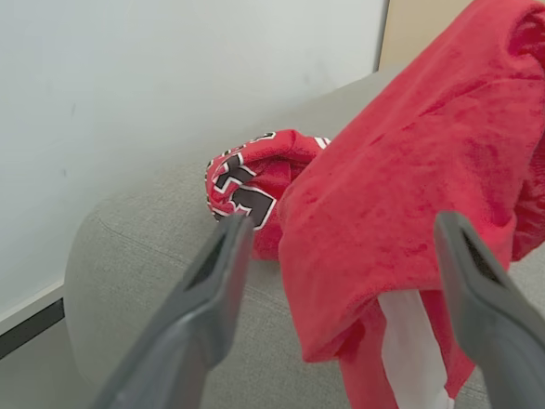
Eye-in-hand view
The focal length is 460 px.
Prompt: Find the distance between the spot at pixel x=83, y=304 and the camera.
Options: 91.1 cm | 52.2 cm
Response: 52.2 cm

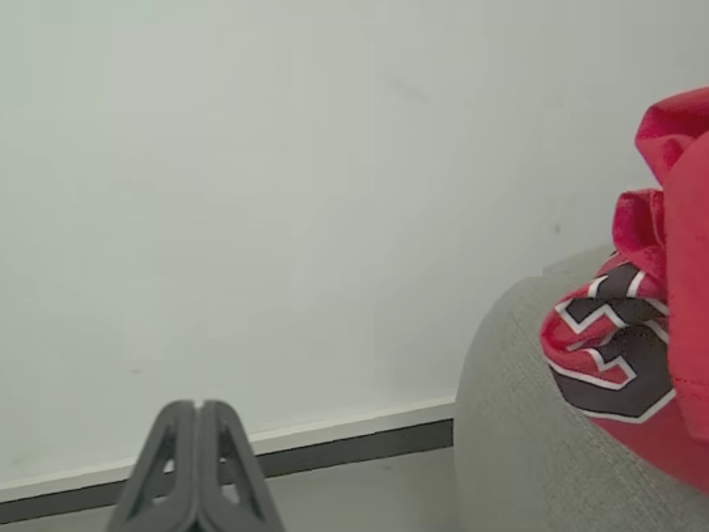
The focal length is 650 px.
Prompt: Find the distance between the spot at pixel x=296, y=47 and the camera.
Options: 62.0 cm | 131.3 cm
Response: 62.0 cm

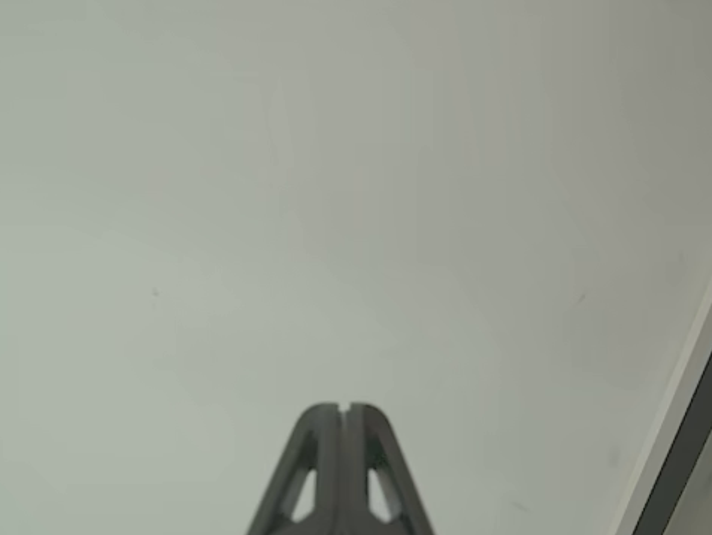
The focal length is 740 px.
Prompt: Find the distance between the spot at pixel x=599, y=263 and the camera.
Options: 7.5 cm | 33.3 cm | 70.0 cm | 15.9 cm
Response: 70.0 cm

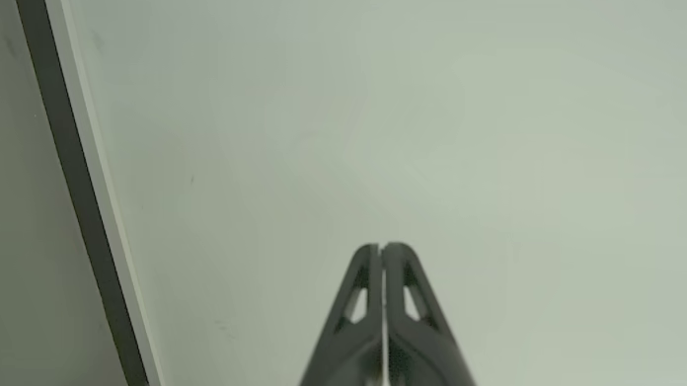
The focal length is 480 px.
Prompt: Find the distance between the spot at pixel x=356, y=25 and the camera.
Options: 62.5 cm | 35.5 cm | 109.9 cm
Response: 62.5 cm

